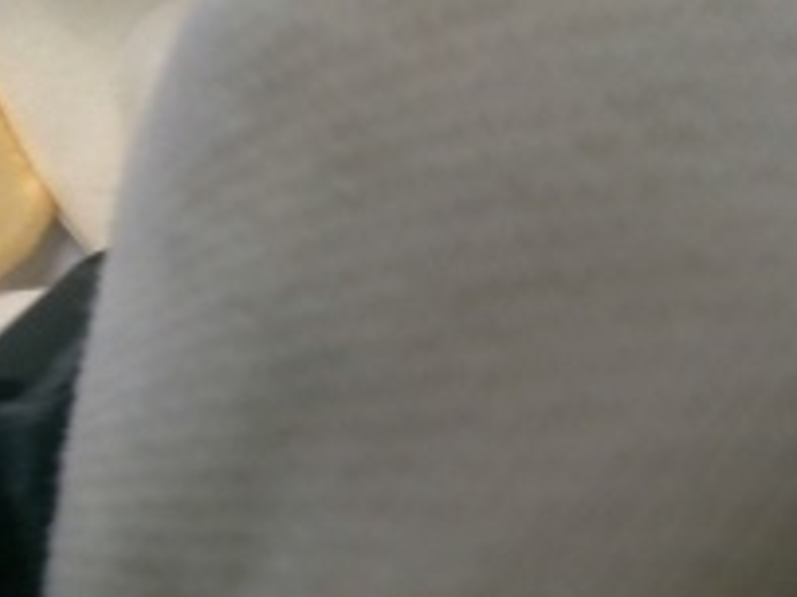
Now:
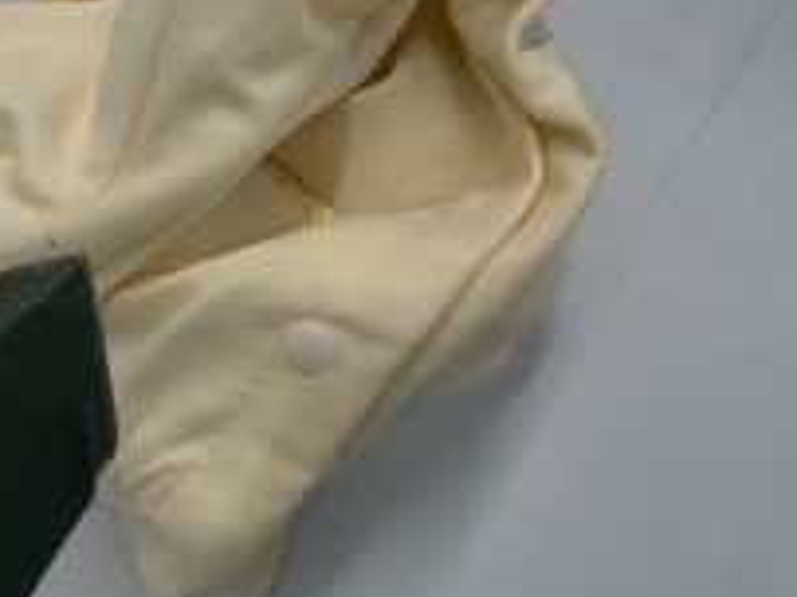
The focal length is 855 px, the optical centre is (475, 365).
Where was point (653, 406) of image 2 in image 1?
out of view
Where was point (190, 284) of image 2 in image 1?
out of view
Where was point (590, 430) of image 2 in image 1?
out of view
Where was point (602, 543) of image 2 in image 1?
out of view
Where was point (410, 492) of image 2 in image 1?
out of view
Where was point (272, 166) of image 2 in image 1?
out of view
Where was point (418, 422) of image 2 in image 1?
out of view
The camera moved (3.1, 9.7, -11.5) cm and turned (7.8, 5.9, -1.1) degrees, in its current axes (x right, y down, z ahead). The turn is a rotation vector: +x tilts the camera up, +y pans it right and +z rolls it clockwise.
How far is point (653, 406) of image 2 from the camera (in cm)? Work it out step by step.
In image 1: out of view, so can't triangulate
Estimated depth ~ 22.7 cm
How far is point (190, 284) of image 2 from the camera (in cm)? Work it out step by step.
In image 1: out of view, so can't triangulate
Estimated depth ~ 14.4 cm
